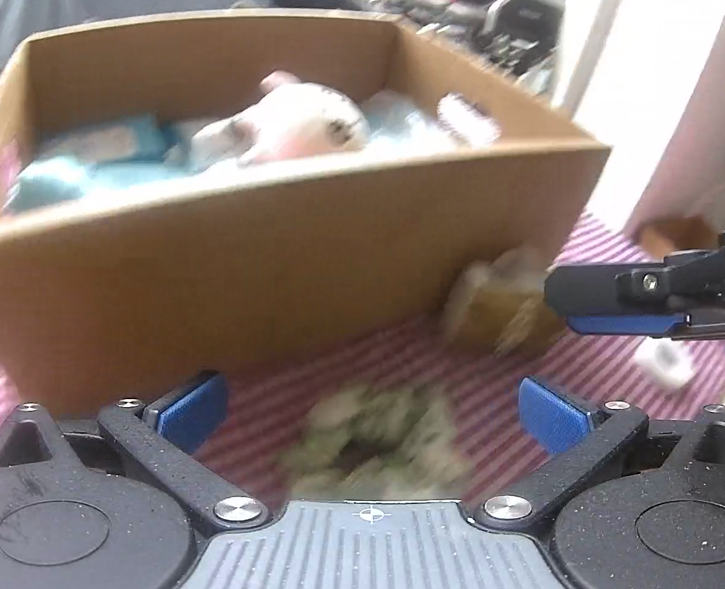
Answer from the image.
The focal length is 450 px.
<question>how far away is the point at x=349, y=1 from the camera in this shot
(Unit: inches) Reply in plain English.</question>
<answer>Roughly 44.5 inches.</answer>
<question>the point at x=47, y=13 or the point at x=452, y=275 nearer to camera
Reply in plain English.</question>
<answer>It's the point at x=452, y=275.</answer>
<question>Which of the point at x=547, y=155 and the point at x=264, y=490 is at the front, depth-wise? Reply in plain English.</question>
<answer>The point at x=264, y=490 sits closer.</answer>
